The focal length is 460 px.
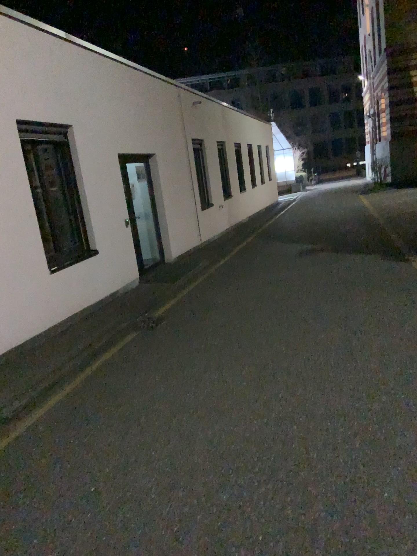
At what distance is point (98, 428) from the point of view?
125 inches

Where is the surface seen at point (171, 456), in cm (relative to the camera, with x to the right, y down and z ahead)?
(-21, 107, 267)

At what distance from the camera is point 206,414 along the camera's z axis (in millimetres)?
3098

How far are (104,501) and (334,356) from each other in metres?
2.13

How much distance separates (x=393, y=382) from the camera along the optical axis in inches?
123

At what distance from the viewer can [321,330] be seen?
438cm

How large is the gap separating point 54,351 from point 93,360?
0.63 m

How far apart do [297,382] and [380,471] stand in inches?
44.5

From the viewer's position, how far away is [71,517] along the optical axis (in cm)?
230

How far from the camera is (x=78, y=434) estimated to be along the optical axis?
10.3ft

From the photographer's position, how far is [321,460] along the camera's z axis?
242 cm

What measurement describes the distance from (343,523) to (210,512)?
601mm

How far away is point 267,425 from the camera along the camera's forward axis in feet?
9.30

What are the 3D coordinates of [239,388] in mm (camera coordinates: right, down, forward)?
(234, 870, 3416)

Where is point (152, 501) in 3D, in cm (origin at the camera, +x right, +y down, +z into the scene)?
(-28, 116, 231)

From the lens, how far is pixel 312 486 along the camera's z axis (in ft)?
7.31
